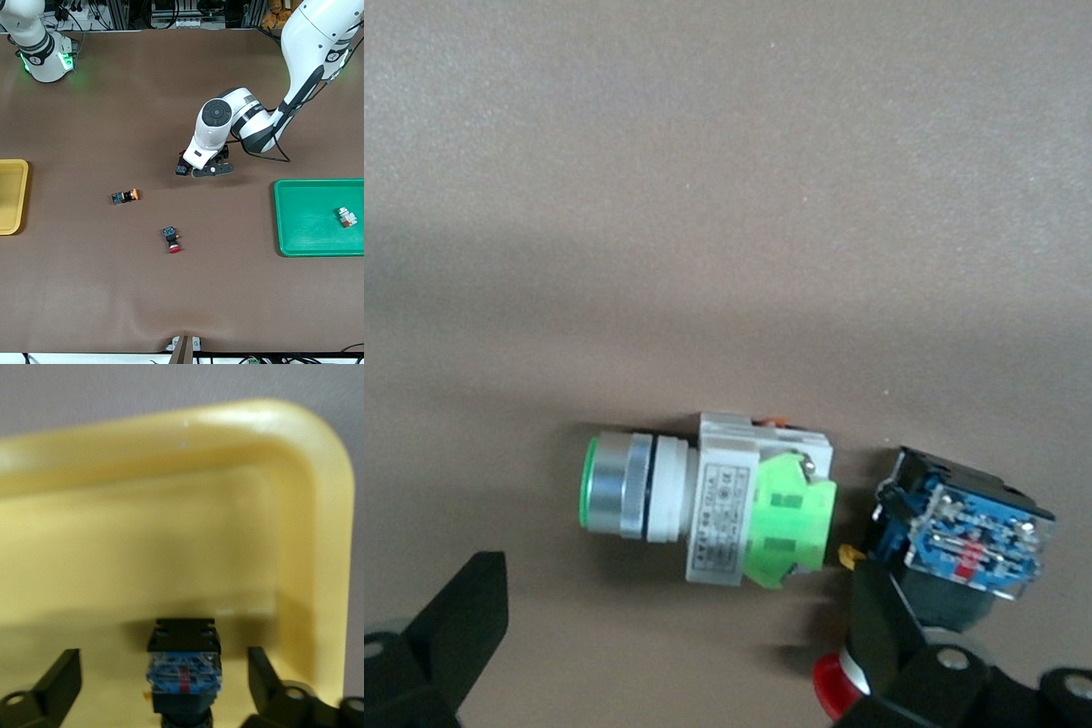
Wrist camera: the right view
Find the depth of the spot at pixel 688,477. 13.8 centimeters
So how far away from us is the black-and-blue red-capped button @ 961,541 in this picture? 14.4 centimeters
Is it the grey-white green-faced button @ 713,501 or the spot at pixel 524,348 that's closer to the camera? The grey-white green-faced button @ 713,501
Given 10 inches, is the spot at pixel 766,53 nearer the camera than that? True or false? True
